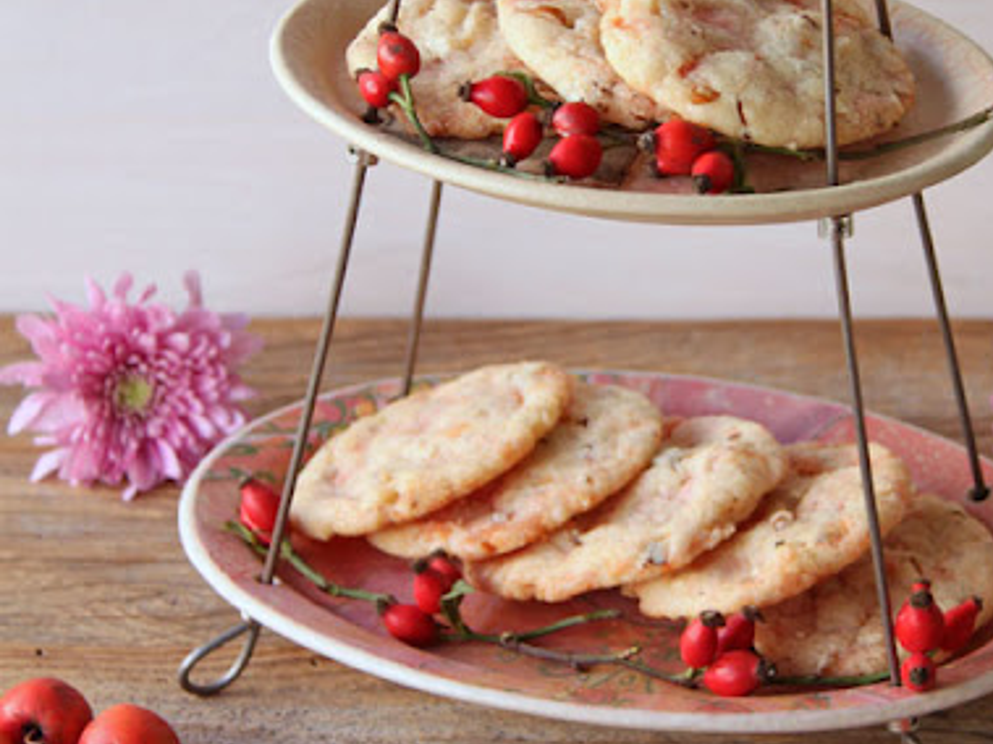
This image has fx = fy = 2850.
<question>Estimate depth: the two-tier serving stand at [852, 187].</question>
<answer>65.5 cm</answer>
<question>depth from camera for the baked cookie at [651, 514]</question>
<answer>72.5 cm</answer>
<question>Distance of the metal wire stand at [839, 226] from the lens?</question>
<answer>67.0 cm</answer>
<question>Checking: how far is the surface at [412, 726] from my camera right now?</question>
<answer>72.1 cm</answer>
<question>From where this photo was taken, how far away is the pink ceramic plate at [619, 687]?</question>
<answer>70.2 cm</answer>
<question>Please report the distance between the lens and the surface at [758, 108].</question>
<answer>67.2 cm</answer>
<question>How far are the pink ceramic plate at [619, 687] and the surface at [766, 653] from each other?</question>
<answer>3.8 cm</answer>
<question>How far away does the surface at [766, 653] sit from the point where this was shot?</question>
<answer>70.9 cm</answer>
